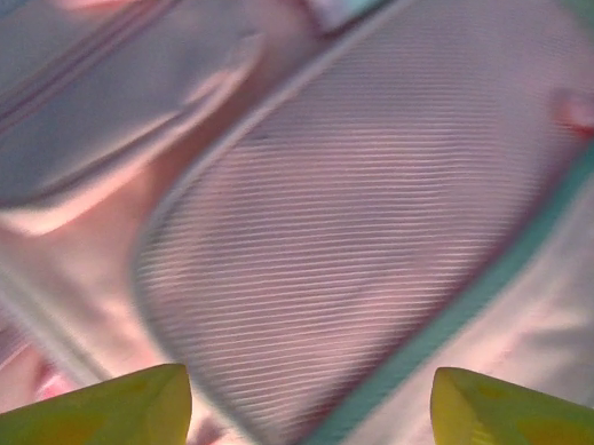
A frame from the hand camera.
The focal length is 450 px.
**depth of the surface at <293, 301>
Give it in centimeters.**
14.7 centimeters

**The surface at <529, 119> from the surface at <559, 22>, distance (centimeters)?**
5.3 centimeters

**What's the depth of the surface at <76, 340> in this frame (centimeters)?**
14.1 centimeters

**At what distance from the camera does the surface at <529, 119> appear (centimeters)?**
17.8 centimeters

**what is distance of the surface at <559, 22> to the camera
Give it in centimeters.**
19.3 centimeters

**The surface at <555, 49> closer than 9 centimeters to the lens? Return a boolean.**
false

